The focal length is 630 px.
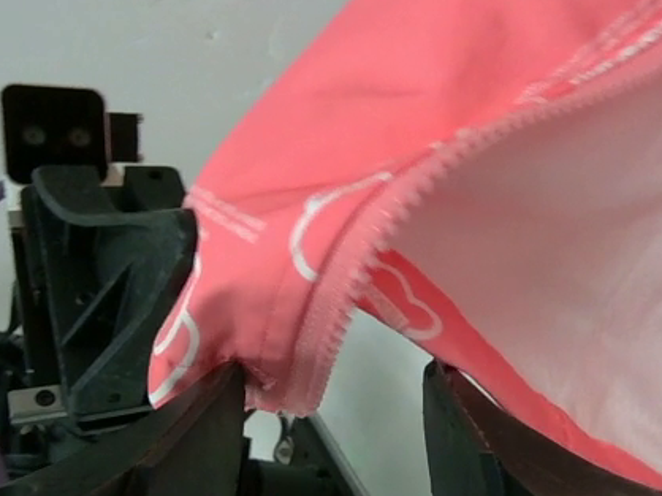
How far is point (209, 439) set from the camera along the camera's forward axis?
0.11 metres

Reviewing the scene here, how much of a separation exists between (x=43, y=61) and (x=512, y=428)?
634 millimetres

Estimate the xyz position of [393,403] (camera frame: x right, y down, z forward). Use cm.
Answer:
(4.4, 11.0, 43.5)

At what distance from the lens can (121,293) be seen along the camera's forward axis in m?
0.20

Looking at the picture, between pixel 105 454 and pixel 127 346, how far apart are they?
0.314 feet

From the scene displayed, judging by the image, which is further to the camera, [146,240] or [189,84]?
[189,84]

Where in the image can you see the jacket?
(604, 102)

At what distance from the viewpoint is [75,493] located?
0.07 metres

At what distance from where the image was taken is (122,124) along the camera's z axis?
29.2 centimetres

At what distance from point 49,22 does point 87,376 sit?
0.52 m

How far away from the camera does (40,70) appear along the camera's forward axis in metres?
0.62

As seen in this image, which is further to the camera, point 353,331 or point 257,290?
point 353,331

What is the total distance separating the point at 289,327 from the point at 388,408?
0.32 m

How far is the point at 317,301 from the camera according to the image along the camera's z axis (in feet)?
0.42

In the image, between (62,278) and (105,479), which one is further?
(62,278)

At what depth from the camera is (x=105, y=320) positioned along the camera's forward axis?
8.03 inches

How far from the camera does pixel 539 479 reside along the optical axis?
2.98 inches

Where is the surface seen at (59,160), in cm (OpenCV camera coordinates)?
(-11.7, -3.7, 27.7)
